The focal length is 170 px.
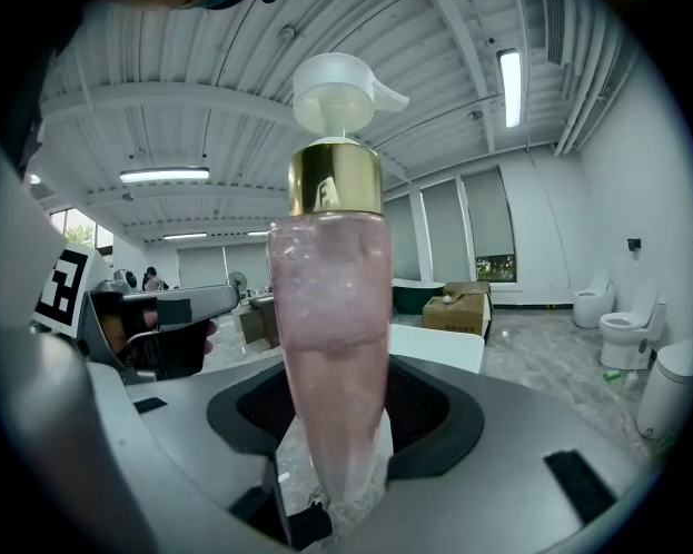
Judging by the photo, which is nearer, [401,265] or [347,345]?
[347,345]

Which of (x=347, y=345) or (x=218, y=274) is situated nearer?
(x=347, y=345)

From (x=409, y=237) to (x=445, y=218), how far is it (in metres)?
0.872

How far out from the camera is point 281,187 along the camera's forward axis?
302.1cm

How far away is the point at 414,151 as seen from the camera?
2351 millimetres

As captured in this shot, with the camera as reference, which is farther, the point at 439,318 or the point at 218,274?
the point at 218,274

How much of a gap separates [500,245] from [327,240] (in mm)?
3580

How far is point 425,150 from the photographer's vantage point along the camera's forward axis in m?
2.307

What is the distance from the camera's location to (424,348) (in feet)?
3.332

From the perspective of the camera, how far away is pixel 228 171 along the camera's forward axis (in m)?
2.062

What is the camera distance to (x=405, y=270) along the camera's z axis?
377.9 centimetres

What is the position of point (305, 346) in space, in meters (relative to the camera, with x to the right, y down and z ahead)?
(-0.018, 0.031, 0.070)

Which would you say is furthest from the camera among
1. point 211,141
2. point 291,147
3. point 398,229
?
point 398,229

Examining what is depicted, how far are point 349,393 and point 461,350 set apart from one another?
44.73 inches

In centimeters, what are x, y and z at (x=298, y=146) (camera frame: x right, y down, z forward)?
(-65.8, -180.1, 192.7)

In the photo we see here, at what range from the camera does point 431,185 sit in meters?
3.014

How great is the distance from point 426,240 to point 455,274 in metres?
0.898

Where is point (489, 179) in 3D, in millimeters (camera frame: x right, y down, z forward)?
(2586, -1747, 2226)

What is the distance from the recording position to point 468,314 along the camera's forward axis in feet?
5.402

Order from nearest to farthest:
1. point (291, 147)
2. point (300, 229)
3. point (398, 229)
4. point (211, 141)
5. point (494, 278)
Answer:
1. point (300, 229)
2. point (211, 141)
3. point (291, 147)
4. point (494, 278)
5. point (398, 229)

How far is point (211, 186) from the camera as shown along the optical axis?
7.292 ft

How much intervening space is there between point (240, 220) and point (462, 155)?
18.016 ft
